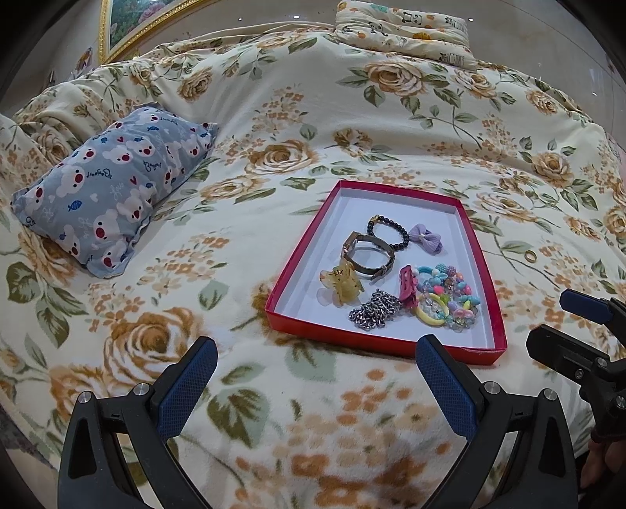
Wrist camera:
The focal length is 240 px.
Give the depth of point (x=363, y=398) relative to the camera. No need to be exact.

around 15 centimetres

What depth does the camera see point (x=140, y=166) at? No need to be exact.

around 39 centimetres

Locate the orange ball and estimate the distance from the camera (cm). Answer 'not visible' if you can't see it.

not visible

